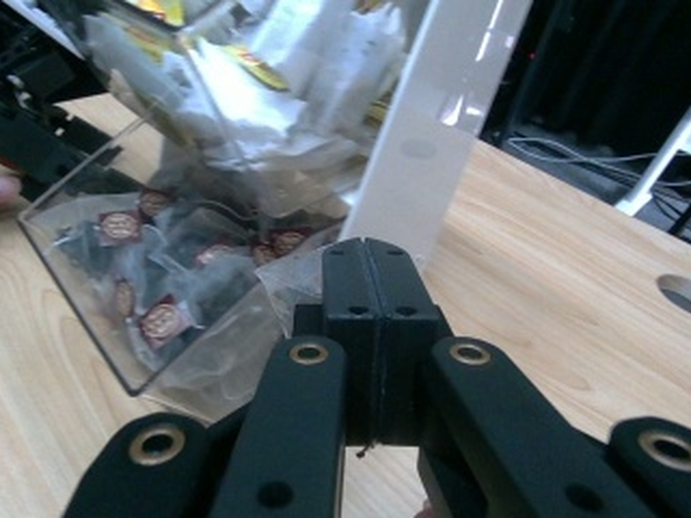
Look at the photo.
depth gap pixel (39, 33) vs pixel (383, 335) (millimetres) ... 204
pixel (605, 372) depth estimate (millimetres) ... 322
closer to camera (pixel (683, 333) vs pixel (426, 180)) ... pixel (426, 180)
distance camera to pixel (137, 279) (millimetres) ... 230
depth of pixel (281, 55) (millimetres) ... 133
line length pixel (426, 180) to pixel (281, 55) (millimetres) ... 115
